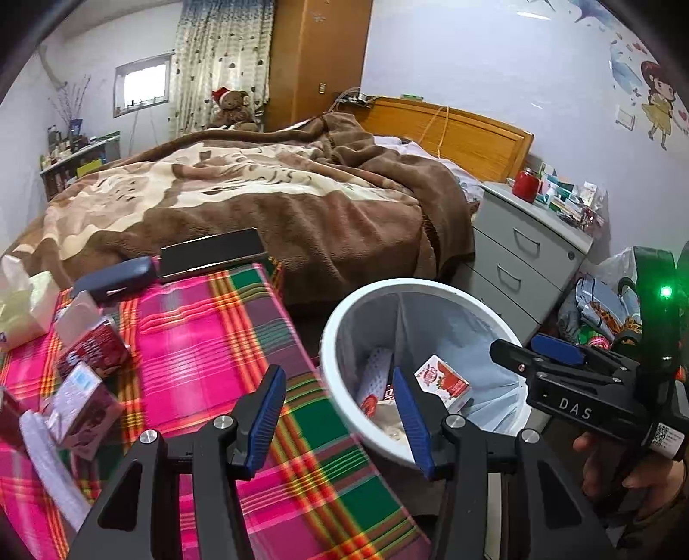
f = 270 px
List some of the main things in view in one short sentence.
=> There is a bed with a brown blanket, a teddy bear, a grey set of drawers, a lined bin, and a table with small boxes on it.
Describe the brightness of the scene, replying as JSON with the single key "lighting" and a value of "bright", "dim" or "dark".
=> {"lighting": "bright"}
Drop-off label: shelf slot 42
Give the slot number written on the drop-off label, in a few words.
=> Slot 42
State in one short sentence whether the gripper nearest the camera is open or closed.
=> The gripper is open, with its two fingers spread apart.
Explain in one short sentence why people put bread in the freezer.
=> Freezing bread slows mould and staling, so it keeps for longer.
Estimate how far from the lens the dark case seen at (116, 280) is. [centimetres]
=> 24.9 cm
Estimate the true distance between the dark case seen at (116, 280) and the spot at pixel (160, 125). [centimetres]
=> 243.6 cm
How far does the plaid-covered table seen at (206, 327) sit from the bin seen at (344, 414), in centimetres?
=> 16.4 cm
